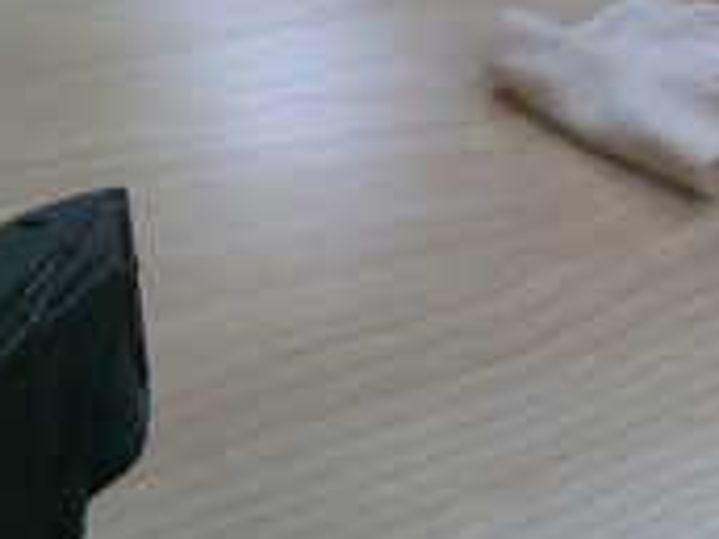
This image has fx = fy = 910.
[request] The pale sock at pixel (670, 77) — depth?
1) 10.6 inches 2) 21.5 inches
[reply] 1) 10.6 inches
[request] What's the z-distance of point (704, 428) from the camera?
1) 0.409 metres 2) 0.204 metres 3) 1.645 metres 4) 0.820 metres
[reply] 2) 0.204 metres
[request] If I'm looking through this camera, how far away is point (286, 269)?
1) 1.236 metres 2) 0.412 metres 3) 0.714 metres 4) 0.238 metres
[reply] 4) 0.238 metres
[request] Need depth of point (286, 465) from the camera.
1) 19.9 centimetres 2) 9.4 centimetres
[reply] 1) 19.9 centimetres
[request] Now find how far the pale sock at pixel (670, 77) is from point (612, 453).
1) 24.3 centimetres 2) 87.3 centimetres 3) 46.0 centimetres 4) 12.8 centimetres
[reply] 4) 12.8 centimetres
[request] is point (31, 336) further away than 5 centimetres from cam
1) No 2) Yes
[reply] 2) Yes
